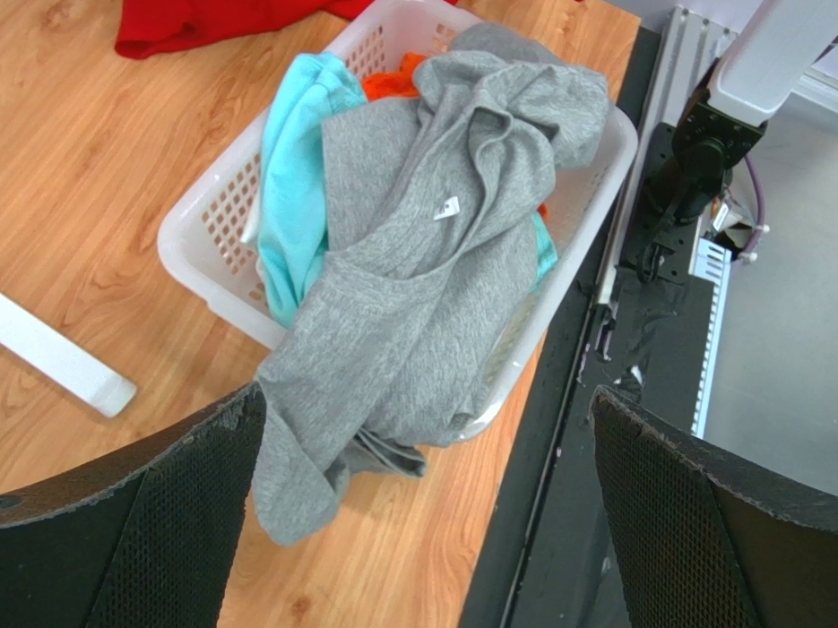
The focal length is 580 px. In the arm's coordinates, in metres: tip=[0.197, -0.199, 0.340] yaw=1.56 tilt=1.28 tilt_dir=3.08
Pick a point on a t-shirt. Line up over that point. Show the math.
T-shirt: at (427, 281)
Where the gripper would land: (355, 514)
Error right in the picture ≈ 0.027 m
Error up in the picture ≈ 0.123 m
Picture right, in the arm's axes = (cos(yaw), sin(yaw)) = (cos(1.56), sin(1.56)) = (0.011, 1.000)
Picture up, in the arm's axes = (-sin(yaw), cos(yaw)) = (-1.000, 0.011)
Move = error right * picture right + error up * picture up = 0.027 * (0.011, 1.000) + 0.123 * (-1.000, 0.011) = (-0.123, 0.028) m
New position = tip + move = (0.197, -0.199) + (-0.123, 0.028) = (0.074, -0.171) m
Distance to move = sqrt((-0.123)^2 + 0.028^2) = 0.126 m
Already lined up (within 0.02 m)? 0.126 >= 0.02, so no
